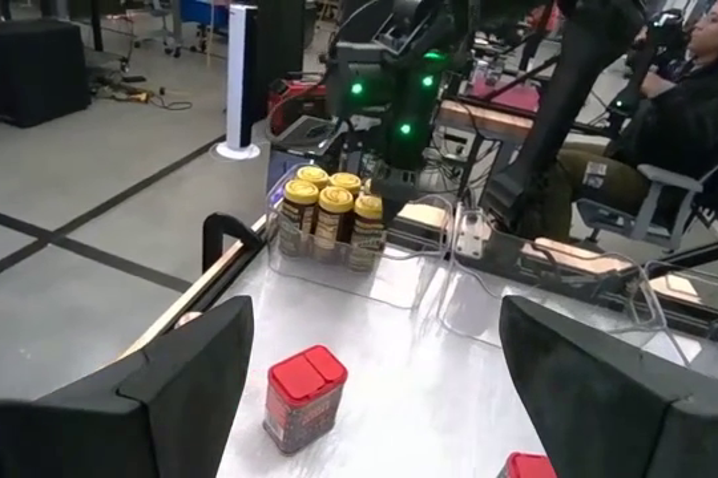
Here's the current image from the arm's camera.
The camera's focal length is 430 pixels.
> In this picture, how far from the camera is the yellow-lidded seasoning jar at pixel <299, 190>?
60 centimetres
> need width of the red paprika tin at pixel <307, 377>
10 centimetres
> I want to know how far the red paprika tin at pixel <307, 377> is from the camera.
38 centimetres
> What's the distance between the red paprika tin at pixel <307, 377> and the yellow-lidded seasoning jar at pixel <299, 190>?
29 centimetres
